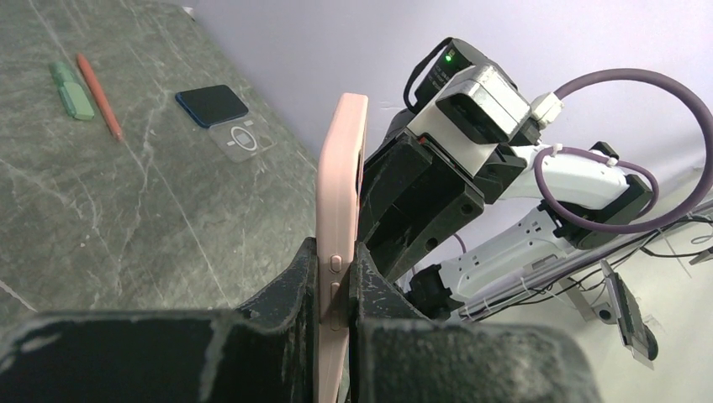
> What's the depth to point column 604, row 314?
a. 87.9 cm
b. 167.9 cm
a
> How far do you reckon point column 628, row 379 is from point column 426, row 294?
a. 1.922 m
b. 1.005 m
b
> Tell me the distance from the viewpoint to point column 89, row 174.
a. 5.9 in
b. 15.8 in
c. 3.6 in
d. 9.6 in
b
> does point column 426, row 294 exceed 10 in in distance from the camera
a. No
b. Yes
b
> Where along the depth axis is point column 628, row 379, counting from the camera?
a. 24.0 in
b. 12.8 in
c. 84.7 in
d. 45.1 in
d
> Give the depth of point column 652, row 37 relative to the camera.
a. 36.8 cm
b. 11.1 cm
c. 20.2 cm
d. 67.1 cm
d
